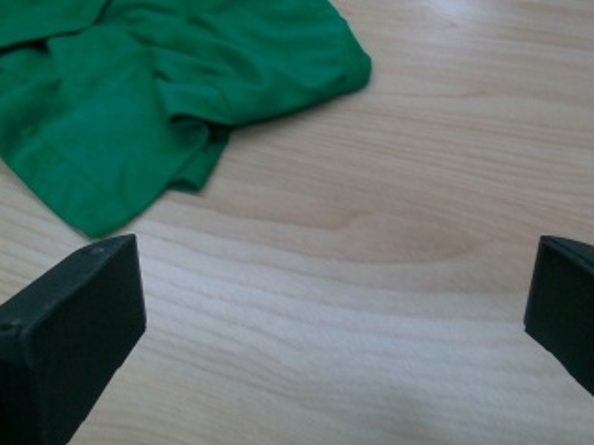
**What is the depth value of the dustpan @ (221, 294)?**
dustpan not visible

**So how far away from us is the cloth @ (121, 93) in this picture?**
approximately 8.6 inches

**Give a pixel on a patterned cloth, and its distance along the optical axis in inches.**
not in the image

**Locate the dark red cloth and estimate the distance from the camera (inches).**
no dark red cloth visible

